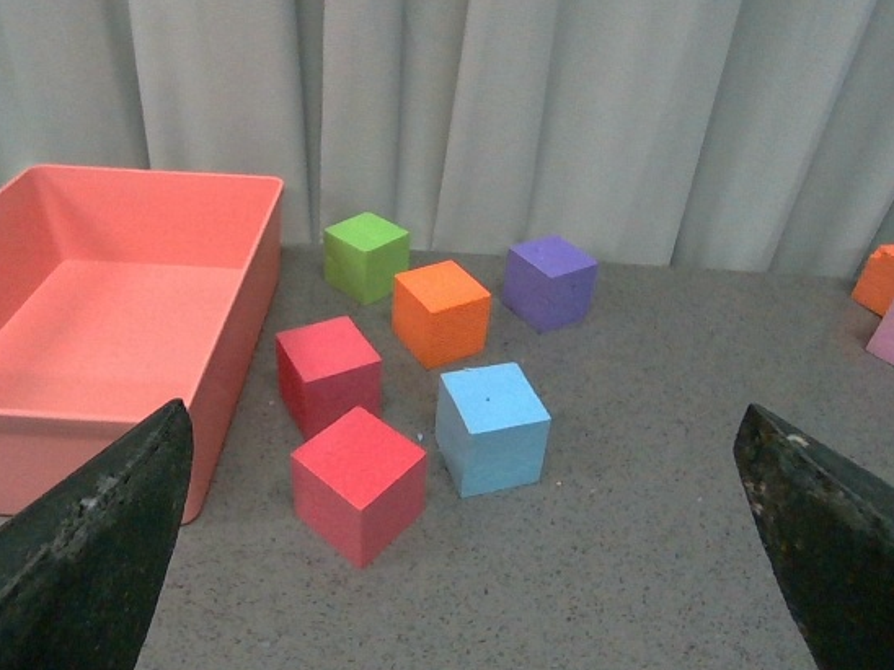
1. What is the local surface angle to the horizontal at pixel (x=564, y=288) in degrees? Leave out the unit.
90
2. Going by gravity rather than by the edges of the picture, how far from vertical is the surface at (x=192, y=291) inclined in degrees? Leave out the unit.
90
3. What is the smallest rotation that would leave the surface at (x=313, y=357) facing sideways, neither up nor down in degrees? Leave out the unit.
88
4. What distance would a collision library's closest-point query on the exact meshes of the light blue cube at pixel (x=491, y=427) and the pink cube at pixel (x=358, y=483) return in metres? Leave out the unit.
0.027
